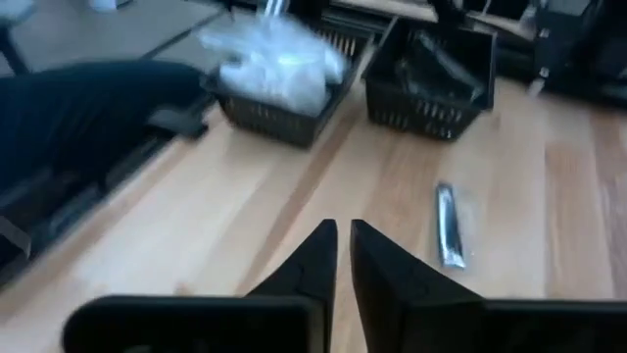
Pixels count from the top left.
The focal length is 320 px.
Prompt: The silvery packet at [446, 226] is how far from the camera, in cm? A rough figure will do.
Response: 23 centimeters

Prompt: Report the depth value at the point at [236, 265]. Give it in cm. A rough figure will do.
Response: 22 centimeters

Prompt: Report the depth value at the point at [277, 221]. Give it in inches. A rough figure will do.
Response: 10 inches

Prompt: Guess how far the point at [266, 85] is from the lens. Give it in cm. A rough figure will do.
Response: 25 centimeters

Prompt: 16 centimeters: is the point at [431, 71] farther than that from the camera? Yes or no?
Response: yes

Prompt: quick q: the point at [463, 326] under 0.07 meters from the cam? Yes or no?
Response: yes

